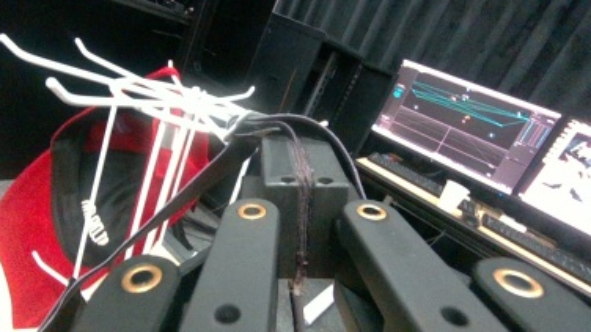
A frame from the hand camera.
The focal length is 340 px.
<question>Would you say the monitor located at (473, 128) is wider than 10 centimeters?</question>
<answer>Yes.</answer>
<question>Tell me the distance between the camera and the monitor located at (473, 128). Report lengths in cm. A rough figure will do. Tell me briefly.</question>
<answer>The depth is 136 centimeters.</answer>
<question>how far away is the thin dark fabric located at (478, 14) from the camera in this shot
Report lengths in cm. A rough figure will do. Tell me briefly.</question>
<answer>Close to 170 centimeters.</answer>
